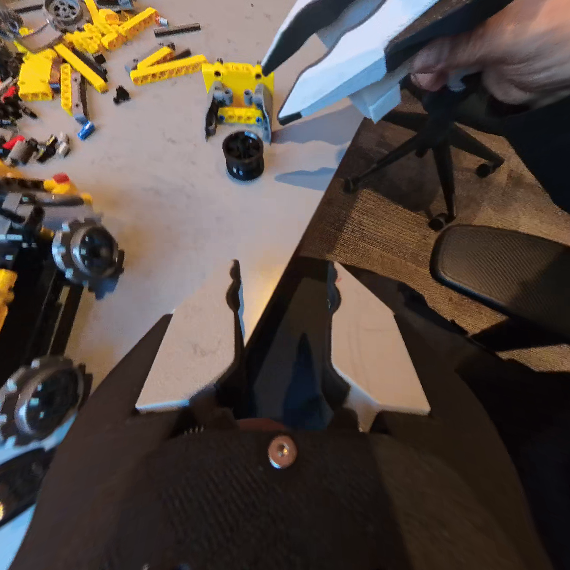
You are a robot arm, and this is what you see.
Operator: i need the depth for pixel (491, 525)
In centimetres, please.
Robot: 4.2 centimetres
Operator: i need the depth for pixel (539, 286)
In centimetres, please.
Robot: 21.7 centimetres
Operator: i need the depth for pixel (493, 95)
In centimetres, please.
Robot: 18.4 centimetres
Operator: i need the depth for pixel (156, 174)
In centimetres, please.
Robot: 18.9 centimetres
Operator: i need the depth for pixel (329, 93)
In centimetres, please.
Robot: 13.6 centimetres
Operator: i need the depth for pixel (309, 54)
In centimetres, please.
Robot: 24.7 centimetres
